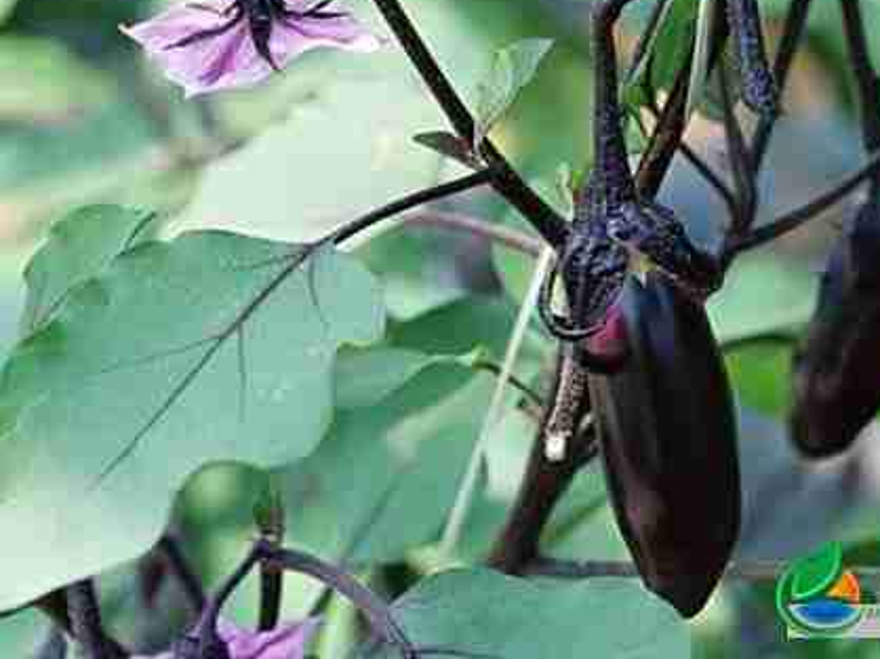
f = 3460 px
What distance separates the dark purple eggplant @ (666,441) from the camera (centimetres)?
82.6 centimetres
Next, the distance between the dark purple eggplant @ (666,441) and the eggplant flower @ (245,30). Answer in centimetres.
14.0 centimetres
How far does the thin stem @ (449,93) lie from the point of view of this shot (centimetres)?
82.6 centimetres
